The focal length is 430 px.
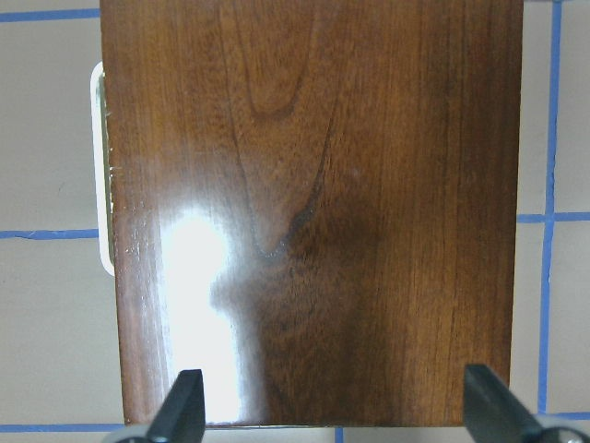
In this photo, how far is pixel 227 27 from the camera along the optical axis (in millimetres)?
263

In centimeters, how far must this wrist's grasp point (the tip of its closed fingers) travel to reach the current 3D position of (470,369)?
5.0

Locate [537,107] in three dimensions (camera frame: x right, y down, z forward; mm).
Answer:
(268, -129, 476)

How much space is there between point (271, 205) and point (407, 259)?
0.309 feet

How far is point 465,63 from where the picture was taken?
0.263m

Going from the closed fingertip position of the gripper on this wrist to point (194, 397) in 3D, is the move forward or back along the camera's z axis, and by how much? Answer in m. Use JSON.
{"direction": "back", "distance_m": 0.025}

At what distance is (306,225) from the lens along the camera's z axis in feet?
0.903

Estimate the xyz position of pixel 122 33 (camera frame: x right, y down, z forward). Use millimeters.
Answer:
(-108, -117, 264)

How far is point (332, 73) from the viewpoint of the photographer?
0.265 meters

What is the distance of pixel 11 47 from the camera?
1.555ft

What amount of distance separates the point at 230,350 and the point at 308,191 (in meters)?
0.117

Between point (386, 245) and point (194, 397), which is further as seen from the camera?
point (386, 245)

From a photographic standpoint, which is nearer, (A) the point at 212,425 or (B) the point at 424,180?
(B) the point at 424,180

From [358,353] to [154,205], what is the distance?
16.5 centimetres

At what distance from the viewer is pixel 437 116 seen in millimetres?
266

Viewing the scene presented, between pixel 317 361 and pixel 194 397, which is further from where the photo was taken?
pixel 317 361

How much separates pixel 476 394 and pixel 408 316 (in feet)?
0.485

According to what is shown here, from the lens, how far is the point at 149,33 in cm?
26.4

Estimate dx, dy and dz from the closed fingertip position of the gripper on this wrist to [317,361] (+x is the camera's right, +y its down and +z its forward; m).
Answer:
(0.001, 0.035, 0.125)

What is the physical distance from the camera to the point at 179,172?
0.273 meters

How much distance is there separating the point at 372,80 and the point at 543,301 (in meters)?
0.380

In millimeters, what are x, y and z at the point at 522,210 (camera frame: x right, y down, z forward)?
(256, -14, 488)

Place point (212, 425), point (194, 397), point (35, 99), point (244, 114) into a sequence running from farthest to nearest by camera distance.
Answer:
1. point (35, 99)
2. point (212, 425)
3. point (244, 114)
4. point (194, 397)

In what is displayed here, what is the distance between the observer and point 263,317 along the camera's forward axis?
28.2 centimetres

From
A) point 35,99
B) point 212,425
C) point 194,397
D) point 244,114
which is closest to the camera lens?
point 194,397

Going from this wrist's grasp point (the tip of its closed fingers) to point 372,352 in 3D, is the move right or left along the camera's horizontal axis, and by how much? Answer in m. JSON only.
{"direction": "right", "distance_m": 0.038}

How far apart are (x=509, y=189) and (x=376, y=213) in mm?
85
